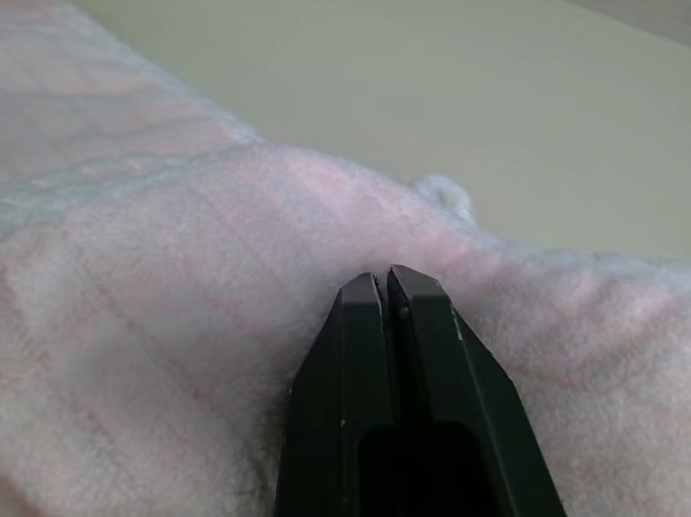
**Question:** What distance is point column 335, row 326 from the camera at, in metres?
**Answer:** 0.07 metres

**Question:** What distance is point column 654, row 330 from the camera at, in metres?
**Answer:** 0.08 metres

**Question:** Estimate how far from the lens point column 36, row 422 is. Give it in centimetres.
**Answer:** 6 centimetres

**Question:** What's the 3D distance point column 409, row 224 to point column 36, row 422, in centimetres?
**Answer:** 8 centimetres

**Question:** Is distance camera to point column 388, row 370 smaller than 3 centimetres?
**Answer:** no

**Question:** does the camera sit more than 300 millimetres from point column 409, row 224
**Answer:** no

